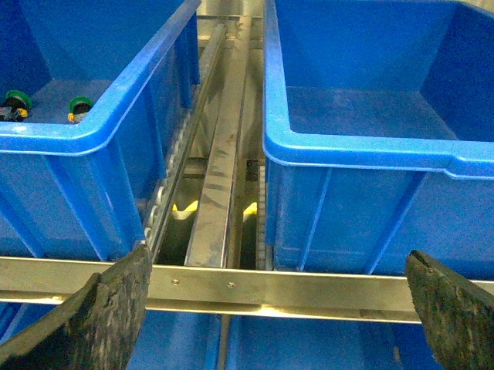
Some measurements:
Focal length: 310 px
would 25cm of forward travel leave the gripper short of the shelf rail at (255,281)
No
